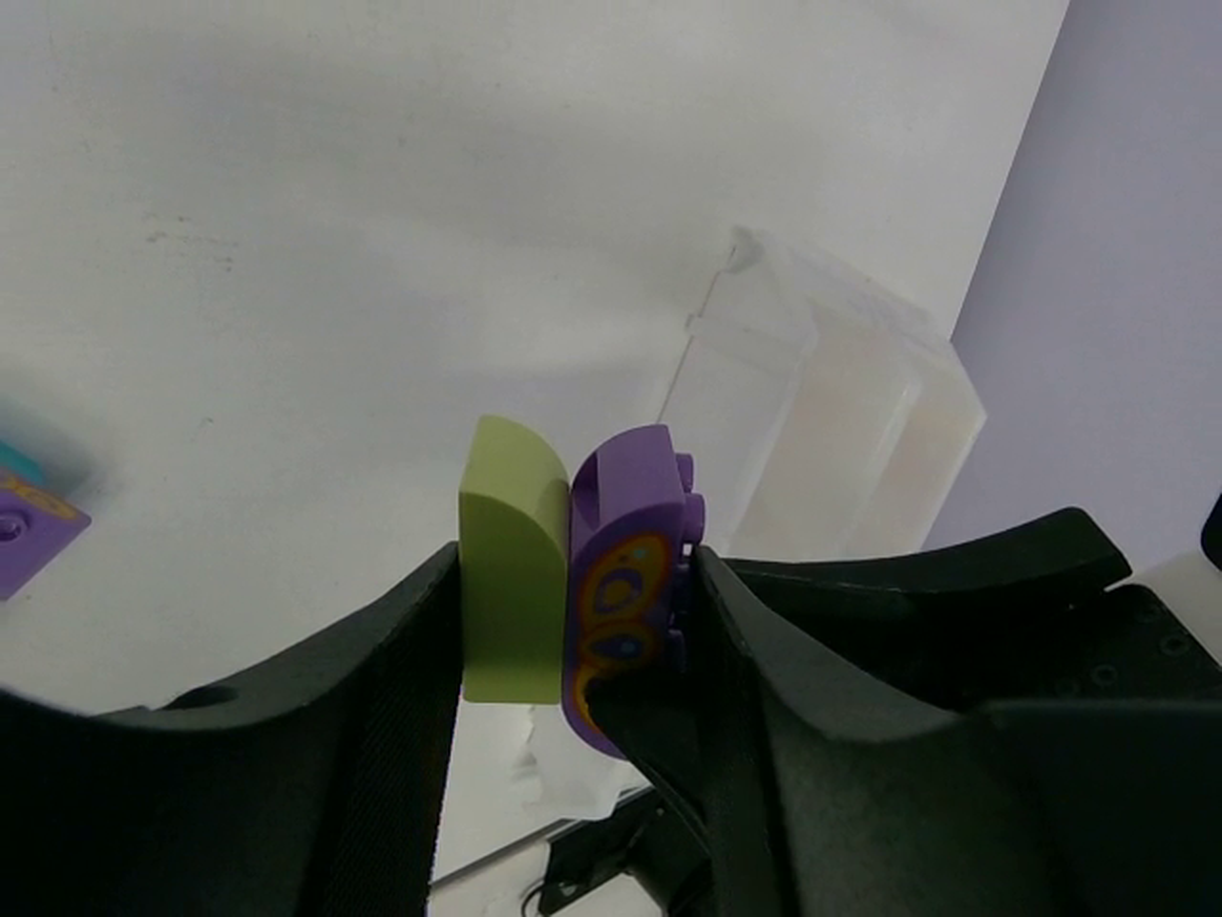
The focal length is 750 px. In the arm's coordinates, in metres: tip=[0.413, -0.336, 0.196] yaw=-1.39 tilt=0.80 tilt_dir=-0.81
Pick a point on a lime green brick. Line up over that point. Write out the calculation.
Lime green brick: at (514, 564)
Where the gripper would land: (578, 551)
Error right in the picture ≈ -0.018 m
Error up in the picture ≈ 0.007 m
Picture right, in the arm's axes = (cos(yaw), sin(yaw)) = (cos(-1.39), sin(-1.39)) = (0.180, -0.984)
Picture up, in the arm's axes = (-sin(yaw), cos(yaw)) = (0.984, 0.180)
Move = error right * picture right + error up * picture up = -0.018 * (0.180, -0.984) + 0.007 * (0.984, 0.180) = (0.004, 0.019) m
Goal = tip + move = (0.413, -0.336) + (0.004, 0.019) = (0.417, -0.317) m
Distance to move = sqrt(0.004^2 + 0.019^2) = 0.019 m
Already lined up (within 0.02 m)? 0.019 < 0.02, so yes
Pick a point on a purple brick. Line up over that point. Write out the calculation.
Purple brick: at (627, 554)
Where the gripper would land: (578, 551)
Error right in the picture ≈ -0.002 m
Error up in the picture ≈ 0.010 m
Picture right, in the arm's axes = (cos(yaw), sin(yaw)) = (cos(-1.39), sin(-1.39)) = (0.180, -0.984)
Picture up, in the arm's axes = (-sin(yaw), cos(yaw)) = (0.984, 0.180)
Move = error right * picture right + error up * picture up = -0.002 * (0.180, -0.984) + 0.010 * (0.984, 0.180) = (0.009, 0.004) m
Goal = tip + move = (0.413, -0.336) + (0.009, 0.004) = (0.422, -0.332) m
Distance to move = sqrt(0.009^2 + 0.004^2) = 0.010 m
Already lined up (within 0.02 m)? 0.010 < 0.02, so yes
